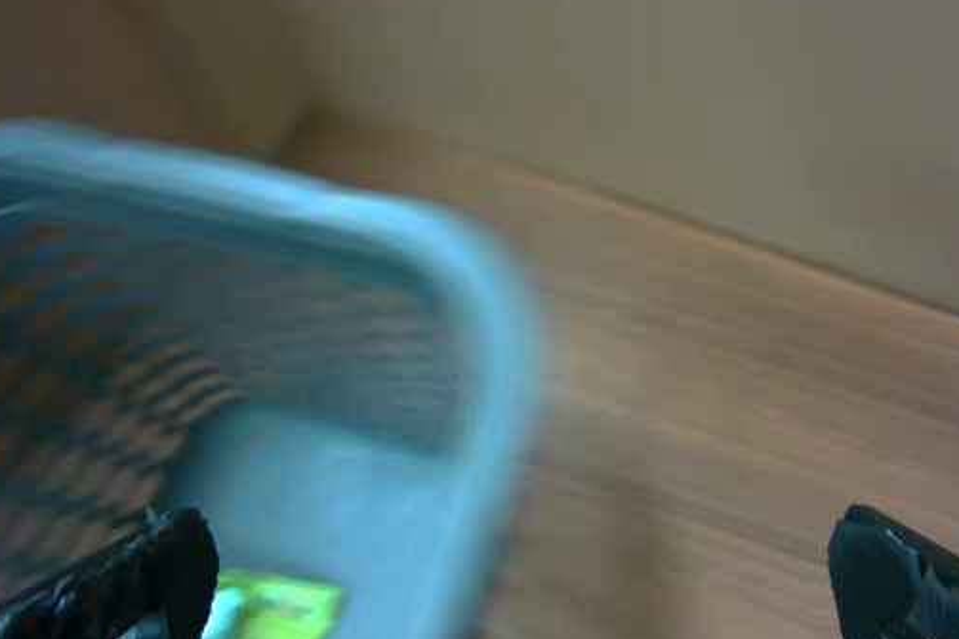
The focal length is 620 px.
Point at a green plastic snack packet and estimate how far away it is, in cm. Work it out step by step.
Location: (288, 607)
Edge pixels: (237, 618), (334, 618)
Size in pixels = 334 - 237 = 97 px
True size: about 5.9 cm
Distance = focal length * true size / size in pixels = 620 * 5.9 / 97 = 37.7 cm
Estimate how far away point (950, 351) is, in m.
0.49
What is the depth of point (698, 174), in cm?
51.2
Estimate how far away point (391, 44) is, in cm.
54.0
